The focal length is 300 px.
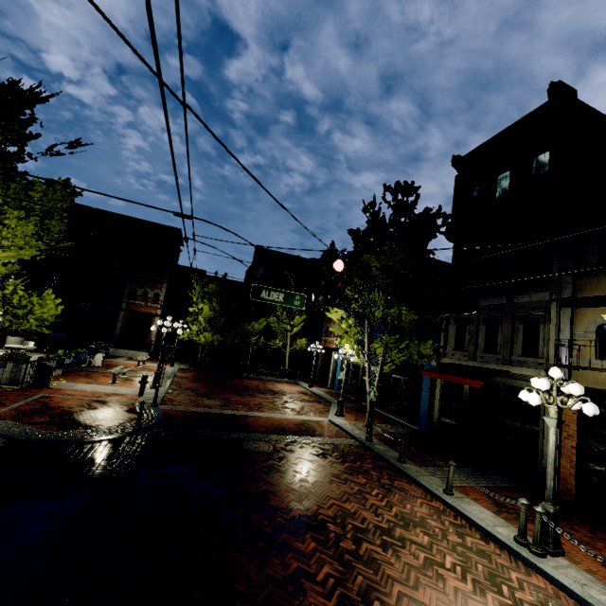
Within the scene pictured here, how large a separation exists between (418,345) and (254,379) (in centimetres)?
1501

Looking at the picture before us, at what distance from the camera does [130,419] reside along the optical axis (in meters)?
10.5

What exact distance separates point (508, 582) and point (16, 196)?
1408 cm

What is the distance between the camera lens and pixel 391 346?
12070 millimetres

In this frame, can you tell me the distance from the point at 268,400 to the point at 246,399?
1337 millimetres

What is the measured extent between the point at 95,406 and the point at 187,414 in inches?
125

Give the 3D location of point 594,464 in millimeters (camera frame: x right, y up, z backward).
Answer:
(8543, -4737, -8891)

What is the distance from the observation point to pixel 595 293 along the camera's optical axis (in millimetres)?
9695

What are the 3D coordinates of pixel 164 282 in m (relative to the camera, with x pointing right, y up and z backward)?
(-13.18, 1.93, -28.78)

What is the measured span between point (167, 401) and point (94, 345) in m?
11.8

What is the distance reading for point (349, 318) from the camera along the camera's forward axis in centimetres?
1483

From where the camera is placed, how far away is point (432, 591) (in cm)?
477

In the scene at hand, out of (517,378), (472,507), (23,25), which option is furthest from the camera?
(23,25)

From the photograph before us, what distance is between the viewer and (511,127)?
13.2m

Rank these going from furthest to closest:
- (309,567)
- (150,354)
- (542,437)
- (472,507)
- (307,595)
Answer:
(150,354)
(542,437)
(472,507)
(309,567)
(307,595)

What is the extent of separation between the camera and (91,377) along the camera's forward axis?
1570 cm

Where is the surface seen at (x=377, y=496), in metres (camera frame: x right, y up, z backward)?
(1.88, -4.91, -7.68)

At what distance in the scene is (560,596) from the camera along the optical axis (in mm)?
5117

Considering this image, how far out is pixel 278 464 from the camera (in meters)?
8.71

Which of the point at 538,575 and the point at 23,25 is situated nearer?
the point at 538,575

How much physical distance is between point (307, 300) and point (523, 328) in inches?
1057

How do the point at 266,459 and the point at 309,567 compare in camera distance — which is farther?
the point at 266,459

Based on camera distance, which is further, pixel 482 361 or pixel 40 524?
pixel 482 361
